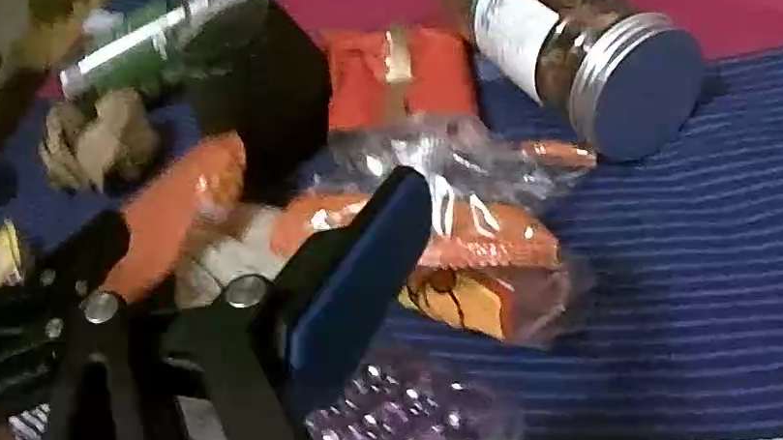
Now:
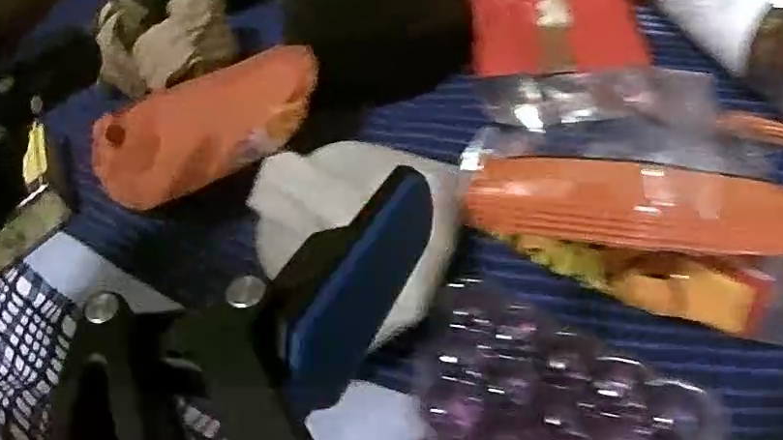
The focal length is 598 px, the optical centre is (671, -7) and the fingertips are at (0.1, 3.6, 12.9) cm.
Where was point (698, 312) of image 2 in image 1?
[475, 322]
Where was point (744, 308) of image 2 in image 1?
[505, 316]
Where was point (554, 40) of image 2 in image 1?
[396, 94]
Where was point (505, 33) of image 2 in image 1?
[354, 94]
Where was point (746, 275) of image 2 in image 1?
[498, 285]
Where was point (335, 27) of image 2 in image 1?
[232, 108]
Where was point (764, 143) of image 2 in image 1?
[557, 166]
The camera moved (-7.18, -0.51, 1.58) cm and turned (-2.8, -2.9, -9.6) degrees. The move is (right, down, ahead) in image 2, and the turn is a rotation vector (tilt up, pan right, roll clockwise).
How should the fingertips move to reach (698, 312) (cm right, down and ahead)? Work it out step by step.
Same point in image 1: (475, 322)
Lens distortion: too large to triangulate
Estimated depth ≈ 14.2 cm
Right of the camera ≈ 0.7 cm
Down from the camera ≈ 8.5 cm
From the fingertips = (right, down, depth) − fingertips = (0.7, 8.5, 14.2) − (0.1, 3.6, 12.9) = (0.6, 4.9, 1.3) cm
Between the fingers? no
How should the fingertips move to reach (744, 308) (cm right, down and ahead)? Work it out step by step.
Same point in image 1: (505, 316)
Lens distortion: too large to triangulate
Estimated depth ≈ 13.7 cm
Right of the camera ≈ 1.9 cm
Down from the camera ≈ 8.0 cm
From the fingertips = (right, down, depth) − fingertips = (1.9, 8.0, 13.7) − (0.1, 3.6, 12.9) = (1.8, 4.4, 0.8) cm
Between the fingers? no
